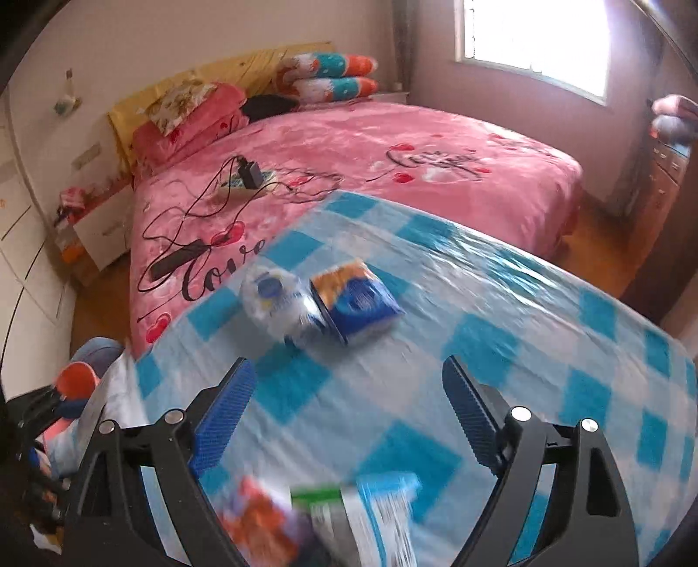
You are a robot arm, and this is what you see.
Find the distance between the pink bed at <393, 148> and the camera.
76.8 cm.
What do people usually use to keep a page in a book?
A bookmark
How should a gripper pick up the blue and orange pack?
Close the jaws gently on its opposite sides and lift it slowly so the packaging isn't crushed.
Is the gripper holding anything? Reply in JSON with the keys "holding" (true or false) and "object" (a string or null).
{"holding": false, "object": null}
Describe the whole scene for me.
This is a bedroom seen past two dark gripper jaws, with a few small packs lying on a blue and white checked surface. Behind it is a bed with a pink cover, with black cables and a power strip lying on top. Light comes in through a window at the back of the room.
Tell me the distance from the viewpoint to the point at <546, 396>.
15.6 cm.
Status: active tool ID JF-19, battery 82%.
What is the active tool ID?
JF-19
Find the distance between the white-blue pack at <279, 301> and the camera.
21.9 cm.
